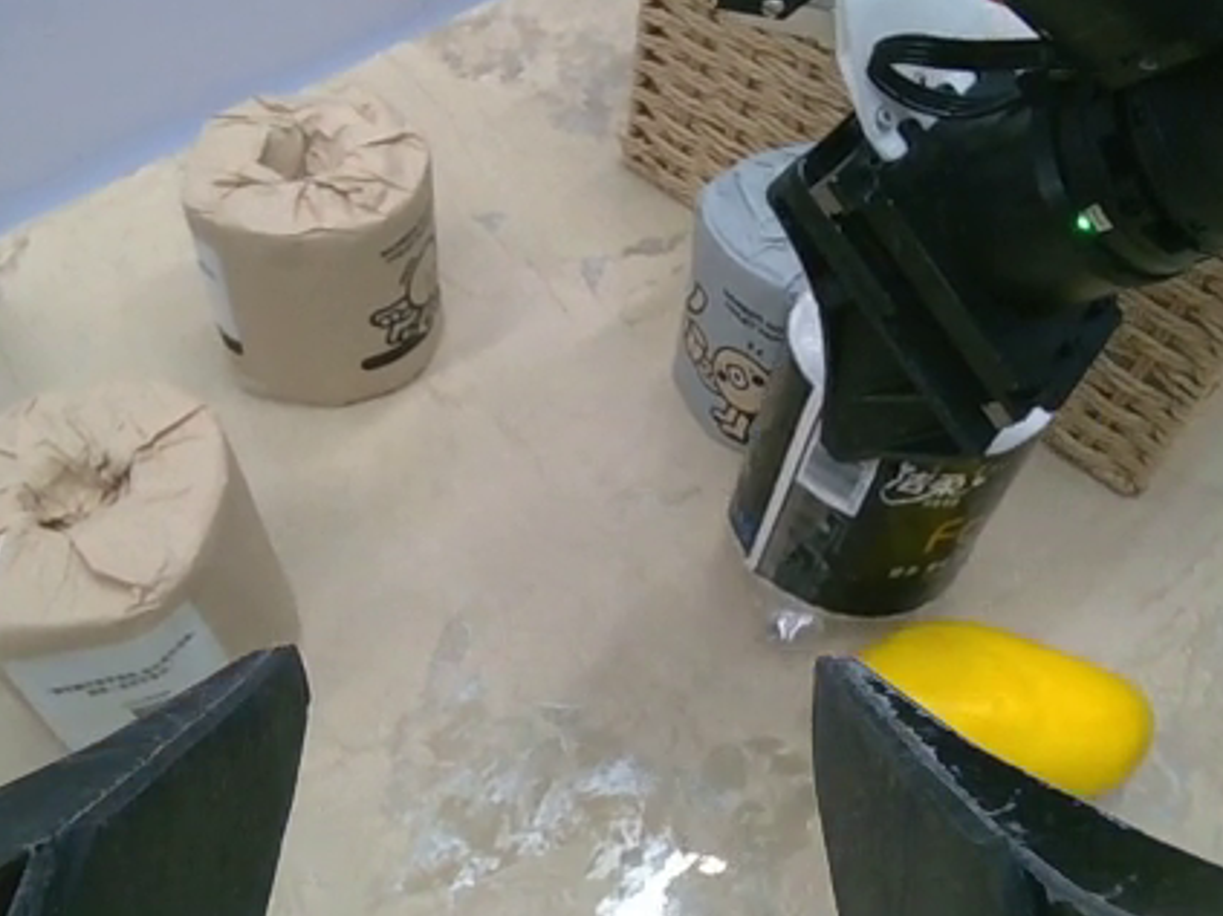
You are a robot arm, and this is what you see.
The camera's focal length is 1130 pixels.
Looking at this photo's reflection in a mirror, which side of the picture is the yellow fruit at (1039, 706) on, left or right?
(a) left
(b) right
=> a
If you walked around to the far side and faced the camera, would the yellow fruit at (1039, 706) be on your left or right relative to the tan roll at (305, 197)?
(a) right
(b) left
=> b
Taking min over x of the image's centre point and the tan roll, which would be picked, the centre or the object?
(a) the centre
(b) the object
=> b
